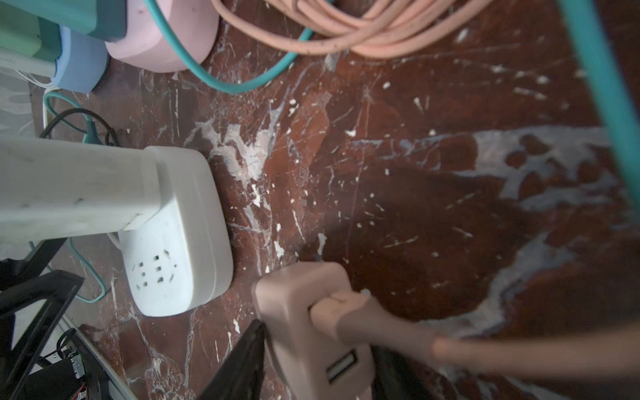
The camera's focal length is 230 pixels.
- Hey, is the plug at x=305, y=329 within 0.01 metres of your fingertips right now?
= no
